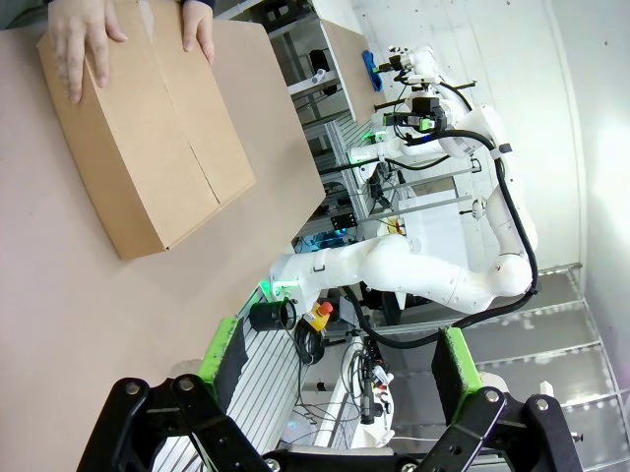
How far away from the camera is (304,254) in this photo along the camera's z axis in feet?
3.318

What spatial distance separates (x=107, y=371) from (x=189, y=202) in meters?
0.258

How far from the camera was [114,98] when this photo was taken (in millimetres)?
361

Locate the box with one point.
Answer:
[149,147]

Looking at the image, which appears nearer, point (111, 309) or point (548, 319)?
point (111, 309)

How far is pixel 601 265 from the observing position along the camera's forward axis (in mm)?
2446

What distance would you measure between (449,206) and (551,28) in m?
2.090

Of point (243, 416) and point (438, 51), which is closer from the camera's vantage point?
point (243, 416)

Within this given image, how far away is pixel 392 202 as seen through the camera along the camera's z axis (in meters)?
2.355

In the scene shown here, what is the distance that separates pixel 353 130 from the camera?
2.048 m

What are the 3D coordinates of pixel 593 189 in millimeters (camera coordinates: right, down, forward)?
(2462, -463, 2464)

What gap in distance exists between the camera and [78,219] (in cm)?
40.0

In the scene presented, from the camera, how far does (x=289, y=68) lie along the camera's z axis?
3.008 m

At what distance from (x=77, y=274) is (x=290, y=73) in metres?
3.061

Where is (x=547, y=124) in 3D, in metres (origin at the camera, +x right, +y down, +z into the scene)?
(2.066, -1.042, 2.585)

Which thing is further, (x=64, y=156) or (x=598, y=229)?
(x=598, y=229)

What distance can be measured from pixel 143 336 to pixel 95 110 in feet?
1.038

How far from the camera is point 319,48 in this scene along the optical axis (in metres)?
2.982
